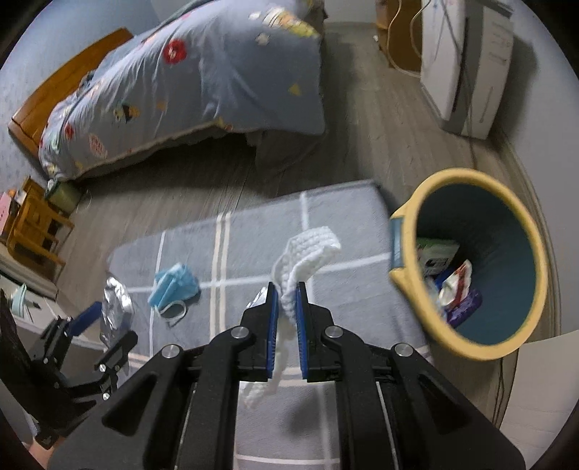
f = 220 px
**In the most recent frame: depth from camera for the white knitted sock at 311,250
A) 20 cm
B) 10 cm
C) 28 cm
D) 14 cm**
D

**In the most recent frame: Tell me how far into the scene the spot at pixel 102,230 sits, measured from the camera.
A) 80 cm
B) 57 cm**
A

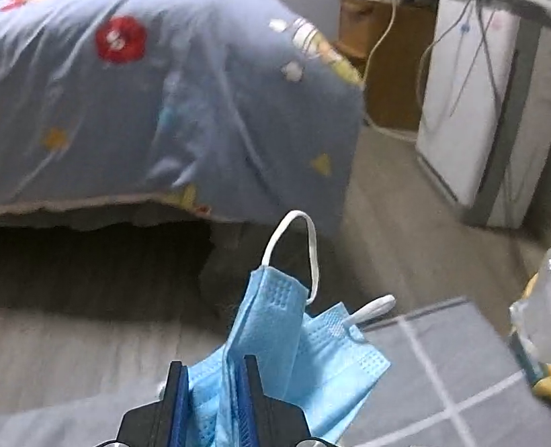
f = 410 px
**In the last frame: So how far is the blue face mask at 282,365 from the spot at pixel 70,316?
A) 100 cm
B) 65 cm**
B

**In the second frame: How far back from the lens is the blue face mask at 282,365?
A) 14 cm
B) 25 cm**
A

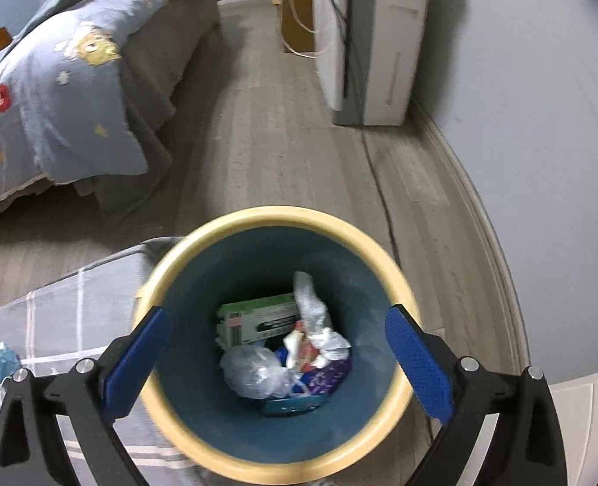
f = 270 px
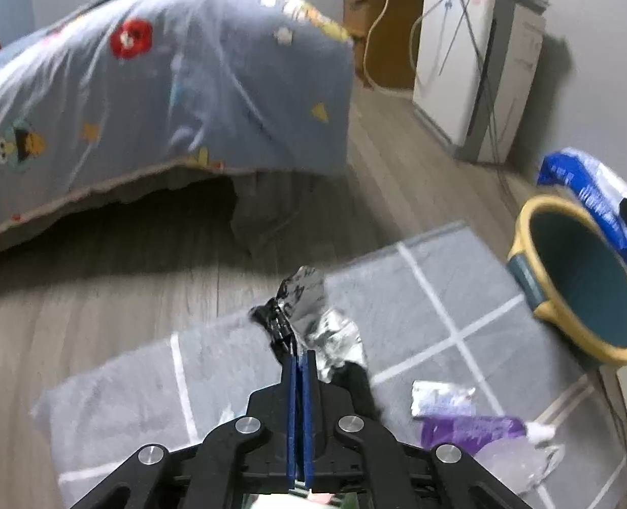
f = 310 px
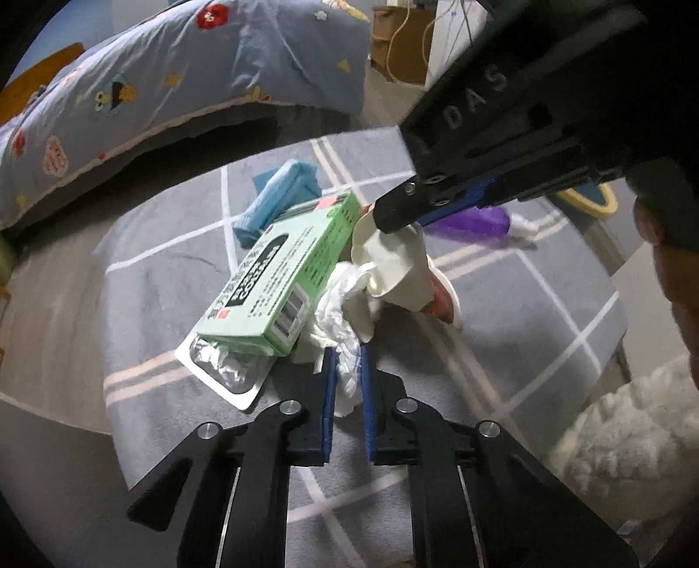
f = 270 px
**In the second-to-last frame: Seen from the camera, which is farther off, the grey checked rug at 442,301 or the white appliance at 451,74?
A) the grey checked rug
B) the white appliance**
B

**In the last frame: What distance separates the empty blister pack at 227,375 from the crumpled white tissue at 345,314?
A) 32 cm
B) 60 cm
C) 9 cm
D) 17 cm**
C

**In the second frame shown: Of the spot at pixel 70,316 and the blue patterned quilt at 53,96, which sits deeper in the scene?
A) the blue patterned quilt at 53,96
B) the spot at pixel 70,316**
B

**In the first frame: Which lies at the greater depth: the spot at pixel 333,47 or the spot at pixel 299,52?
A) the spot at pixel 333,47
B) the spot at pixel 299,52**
A

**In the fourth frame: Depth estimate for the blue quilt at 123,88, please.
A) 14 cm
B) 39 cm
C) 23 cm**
B

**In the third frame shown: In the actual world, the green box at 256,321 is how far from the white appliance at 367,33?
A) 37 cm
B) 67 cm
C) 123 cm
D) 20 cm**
B

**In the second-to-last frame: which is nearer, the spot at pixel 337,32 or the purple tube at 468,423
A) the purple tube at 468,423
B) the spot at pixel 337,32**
A

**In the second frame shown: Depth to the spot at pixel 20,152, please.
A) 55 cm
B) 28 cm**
A

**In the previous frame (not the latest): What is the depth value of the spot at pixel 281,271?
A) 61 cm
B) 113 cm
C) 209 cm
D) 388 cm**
A

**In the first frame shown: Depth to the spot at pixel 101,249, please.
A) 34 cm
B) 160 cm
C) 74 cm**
C

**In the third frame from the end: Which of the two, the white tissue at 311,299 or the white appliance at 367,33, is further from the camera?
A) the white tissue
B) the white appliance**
B

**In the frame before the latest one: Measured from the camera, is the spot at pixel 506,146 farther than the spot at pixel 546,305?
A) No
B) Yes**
B

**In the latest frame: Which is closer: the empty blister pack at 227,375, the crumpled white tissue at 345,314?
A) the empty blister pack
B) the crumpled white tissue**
B

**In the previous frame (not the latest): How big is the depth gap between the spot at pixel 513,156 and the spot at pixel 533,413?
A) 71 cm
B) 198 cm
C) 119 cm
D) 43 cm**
A

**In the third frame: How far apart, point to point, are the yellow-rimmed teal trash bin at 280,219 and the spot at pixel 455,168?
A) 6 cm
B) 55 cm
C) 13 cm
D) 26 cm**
B

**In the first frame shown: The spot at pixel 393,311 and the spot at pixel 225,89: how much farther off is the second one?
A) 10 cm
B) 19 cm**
B

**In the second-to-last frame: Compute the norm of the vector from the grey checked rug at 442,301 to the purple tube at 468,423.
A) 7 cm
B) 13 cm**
B

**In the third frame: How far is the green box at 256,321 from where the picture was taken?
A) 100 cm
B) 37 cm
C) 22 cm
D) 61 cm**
B

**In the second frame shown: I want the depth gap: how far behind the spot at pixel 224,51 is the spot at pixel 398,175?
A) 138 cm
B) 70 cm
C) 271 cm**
B

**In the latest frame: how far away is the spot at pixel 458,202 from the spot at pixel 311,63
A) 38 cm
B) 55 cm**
B

